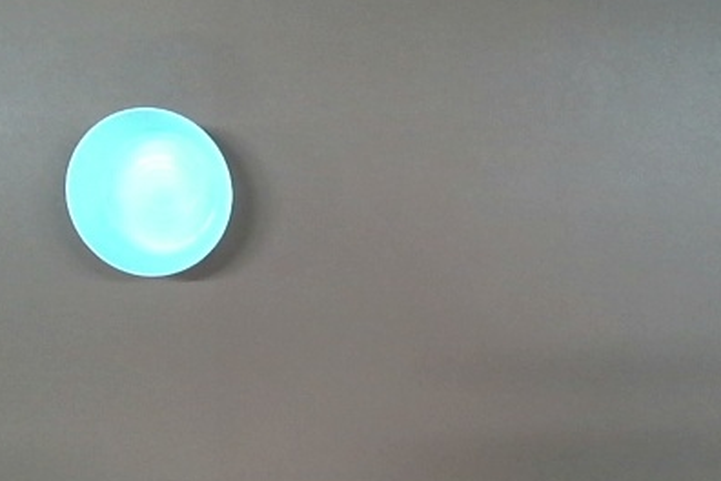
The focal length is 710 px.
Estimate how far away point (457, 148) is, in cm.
54.8
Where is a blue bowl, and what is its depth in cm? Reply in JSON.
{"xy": [150, 194], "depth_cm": 54.5}
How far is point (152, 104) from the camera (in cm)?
53.8
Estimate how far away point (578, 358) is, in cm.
57.9
